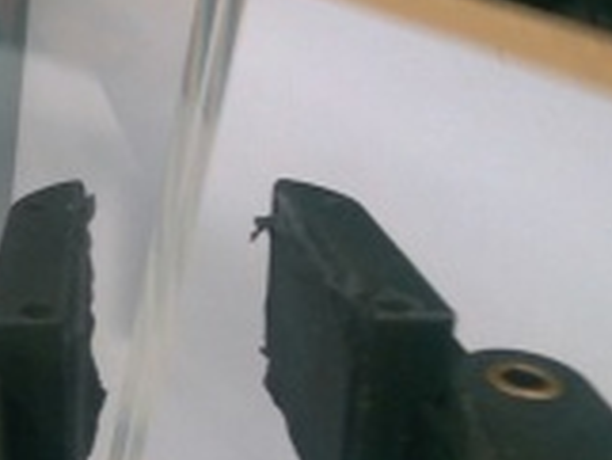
The distance between the lens and pixel (598, 347) is 0.306 m.
The photo places pixel (499, 169) at a depth of 0.384 m.
Seen from the camera, pixel (245, 226) lies at a depth of 0.340 m.
